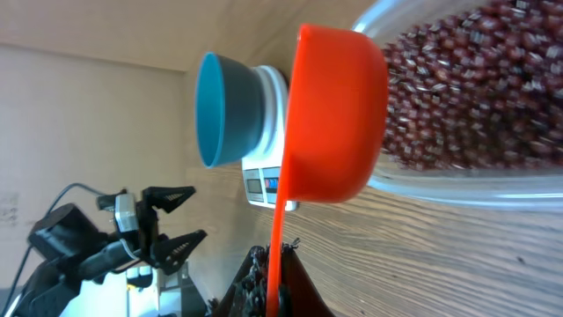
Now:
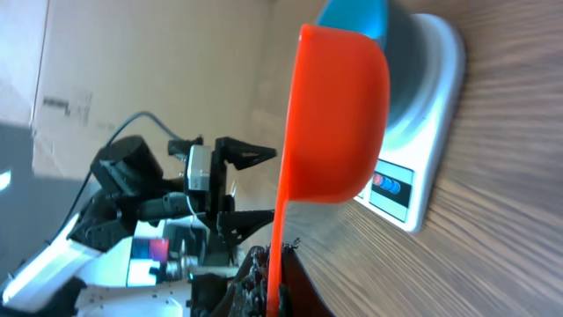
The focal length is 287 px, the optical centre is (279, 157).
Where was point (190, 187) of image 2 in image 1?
[122, 230]
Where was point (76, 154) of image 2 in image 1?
[4, 260]
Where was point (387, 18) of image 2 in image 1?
[225, 75]
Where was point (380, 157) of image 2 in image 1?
[265, 167]
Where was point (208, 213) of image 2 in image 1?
[143, 249]
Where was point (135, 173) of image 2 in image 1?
[71, 232]
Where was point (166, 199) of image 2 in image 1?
[105, 251]
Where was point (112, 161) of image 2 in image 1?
[48, 228]
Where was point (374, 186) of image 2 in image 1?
[266, 188]
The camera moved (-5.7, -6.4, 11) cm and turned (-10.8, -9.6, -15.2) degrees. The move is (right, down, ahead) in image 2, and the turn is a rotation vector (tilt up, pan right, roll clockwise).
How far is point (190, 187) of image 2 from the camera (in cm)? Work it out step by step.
In image 1: (122, 230)
Lens distortion: small
With the camera's turn undone = (122, 230) rotated by (10.8, 9.6, 15.2) degrees = (176, 138)
Parallax in y = 138 - 187 = -49 px
Pixels from centre = 138 - 157 = -19 px
Depth = (focal length × move down - pixels from centre × move ahead) / parallax = (287 × (-6.4) - (-19) × 11) / (-49) = (-1836.8 - (-209)) / (-49) = -1627.8 / (-49) = 33.2 cm
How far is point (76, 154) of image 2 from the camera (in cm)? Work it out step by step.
In image 1: (4, 260)
Lens distortion: small
With the camera's turn undone = (4, 260) rotated by (10.8, 9.6, 15.2) degrees = (81, 136)
Parallax in y = 136 - 154 = -18 px
Pixels from centre = 136 - 157 = -21 px
Depth = (focal length × move down - pixels from centre × move ahead) / parallax = (287 × (-6.4) - (-21) × 11) / (-18) = (-1836.8 - (-231)) / (-18) = -1605.8 / (-18) = 89.2 cm
